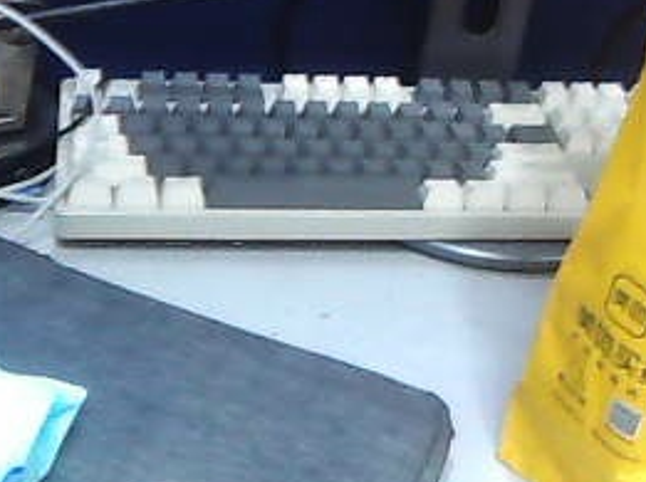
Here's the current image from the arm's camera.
How far away from the viewer does the spot at pixel x=124, y=30 sit, in centimeters? Answer in a sentence. -> From where the picture was taken, the spot at pixel x=124, y=30 is about 71.5 centimetres away.
Please report the distance between the lens and the spot at pixel x=327, y=48. Measure in centimeters. Answer in a sentence. -> The estimated depth of the spot at pixel x=327, y=48 from the camera is 74.7 centimetres.
Between the spot at pixel x=246, y=290 and the spot at pixel x=350, y=95, how far is it, in centimeters? Answer in a sentence. -> Measured point to point, the spot at pixel x=350, y=95 and the spot at pixel x=246, y=290 are 16.5 centimetres apart.
What is the distance between the camera and the spot at pixel x=627, y=310, in centimeters? Answer in a sentence. -> Relative to the camera, the spot at pixel x=627, y=310 sits at a depth of 39.4 centimetres.
Estimate the camera's range to the spot at pixel x=637, y=295. Measure in centimeters. Answer in a sentence. -> The spot at pixel x=637, y=295 appears at a camera distance of 38.9 centimetres.
